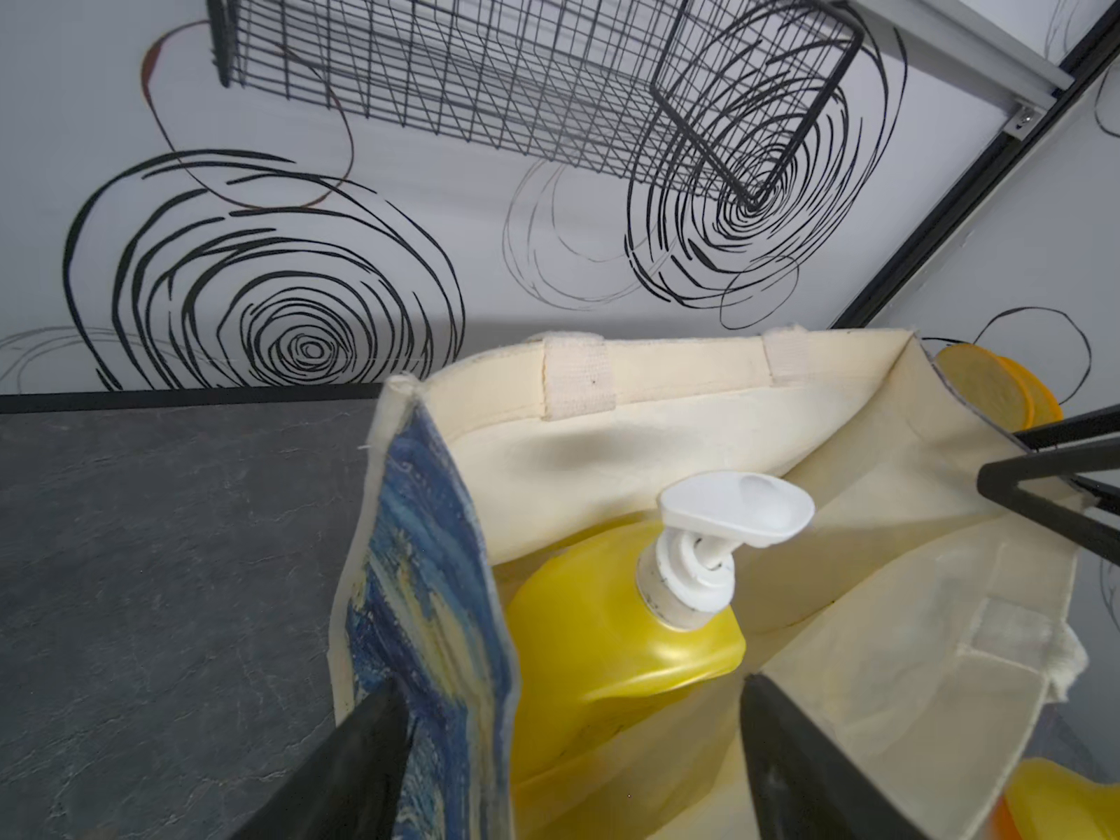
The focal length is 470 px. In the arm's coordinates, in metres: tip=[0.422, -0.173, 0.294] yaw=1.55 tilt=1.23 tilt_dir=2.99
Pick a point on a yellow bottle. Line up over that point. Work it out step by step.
Yellow bottle: at (621, 619)
Going straight down, the gripper lands at: (414, 822)
Gap right in the picture ≈ 0.048 m
Gap up in the picture ≈ 0.047 m
Picture right, in the arm's axes = (cos(yaw), sin(yaw)) = (cos(1.55), sin(1.55)) = (0.021, 1.000)
Picture up, in the arm's axes = (-sin(yaw), cos(yaw)) = (-1.000, 0.021)
Move = gap right × picture right + gap up × picture up = 0.048 × (0.021, 1.000) + 0.047 × (-1.000, 0.021) = (-0.046, 0.049) m
New position = tip + move = (0.422, -0.173) + (-0.046, 0.049) = (0.376, -0.124) m
Distance to move = √((-0.046)² + 0.049²) = 0.067 m
Lined up before the move (within 0.02 m)? 0.067 ≥ 0.02, so no
